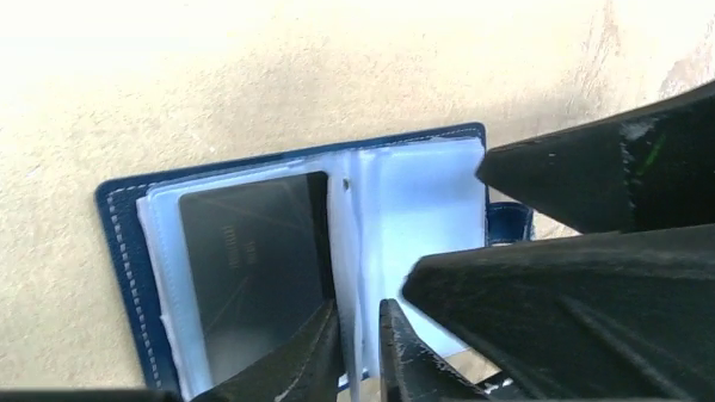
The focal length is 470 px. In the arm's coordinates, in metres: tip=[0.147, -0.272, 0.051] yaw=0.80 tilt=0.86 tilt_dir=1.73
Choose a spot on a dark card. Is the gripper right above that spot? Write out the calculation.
Dark card: at (258, 234)
Where the gripper would land: (359, 309)
Offset right in the image ≈ -0.018 m
Offset up in the image ≈ 0.020 m
Image right, in the arm's axes = (cos(yaw), sin(yaw)) = (cos(0.80), sin(0.80)) = (0.697, 0.717)
Image up, in the arm's axes = (-sin(yaw), cos(yaw)) = (-0.717, 0.697)
Move = offset right · image right + offset up · image up = -0.018 · (0.697, 0.717) + 0.020 · (-0.717, 0.697) = (-0.027, 0.001) m
Target = tip + move = (0.147, -0.272) + (-0.027, 0.001) = (0.120, -0.271) m
Distance to move = √((-0.027)² + 0.001²) = 0.027 m
Lined up (within 0.02 m)? 0.027 ≥ 0.02, so no
